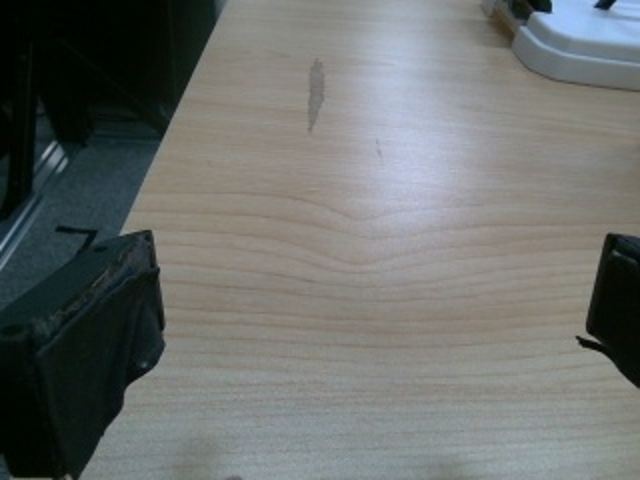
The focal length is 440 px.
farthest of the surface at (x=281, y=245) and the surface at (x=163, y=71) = surface at (x=163, y=71)
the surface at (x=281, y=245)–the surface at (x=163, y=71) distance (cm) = 119.9
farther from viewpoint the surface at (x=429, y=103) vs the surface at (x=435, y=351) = surface at (x=429, y=103)
